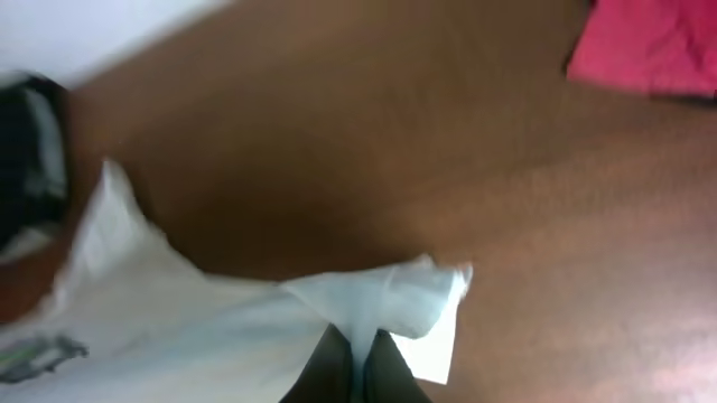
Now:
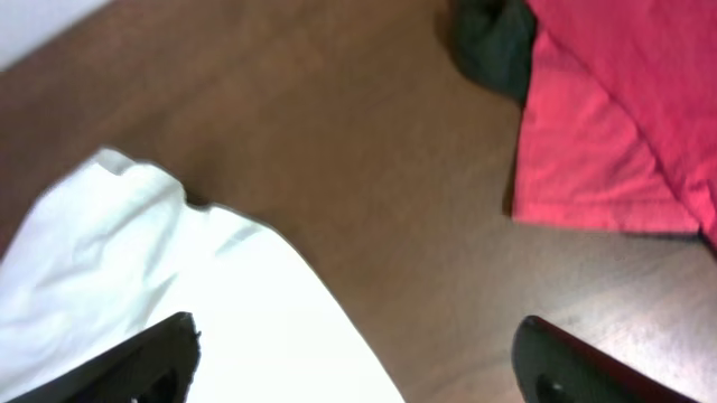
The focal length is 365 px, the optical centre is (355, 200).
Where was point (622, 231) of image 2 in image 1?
[650, 93]
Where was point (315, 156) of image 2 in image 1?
[443, 25]
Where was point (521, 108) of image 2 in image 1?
[592, 6]
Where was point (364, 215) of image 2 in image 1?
[465, 62]
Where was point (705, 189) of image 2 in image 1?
out of view
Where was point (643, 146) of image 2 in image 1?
[682, 32]
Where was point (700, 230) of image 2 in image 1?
[715, 94]
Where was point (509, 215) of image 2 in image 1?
[564, 73]
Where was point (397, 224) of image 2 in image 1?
[484, 69]
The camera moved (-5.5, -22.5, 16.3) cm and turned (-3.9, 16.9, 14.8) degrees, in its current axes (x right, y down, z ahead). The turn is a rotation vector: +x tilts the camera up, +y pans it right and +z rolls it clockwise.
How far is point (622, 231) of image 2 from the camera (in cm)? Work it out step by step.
In image 1: (650, 93)
Lens distortion: small
With the camera's turn undone = (650, 93) rotated by (3.9, -16.9, -14.8) degrees = (476, 34)
Disparity in y = 34 − 231 = -197 px
Pixels from centre = 34 − 200 = -166 px
Depth = (focal length × move down − pixels from centre × move ahead) ÷ disparity = (365 × (-22.5) − (-166) × 16.3) ÷ (-197) = (-8212.5 − (-2705.8)) ÷ (-197) = -5506.7 ÷ (-197) = 28.0 cm
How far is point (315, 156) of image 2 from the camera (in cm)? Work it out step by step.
In image 1: (443, 25)
Lens distortion: small
With the camera's turn undone = (443, 25) rotated by (3.9, -16.9, -14.8) degrees = (284, -8)
Disparity in y = -8 − 156 = -164 px
Pixels from centre = -8 − 200 = -208 px
Depth = (focal length × move down − pixels from centre × move ahead) ÷ disparity = (365 × (-22.5) − (-208) × 16.3) ÷ (-164) = (-8212.5 − (-3390.4)) ÷ (-164) = -4822.1 ÷ (-164) = 29.4 cm
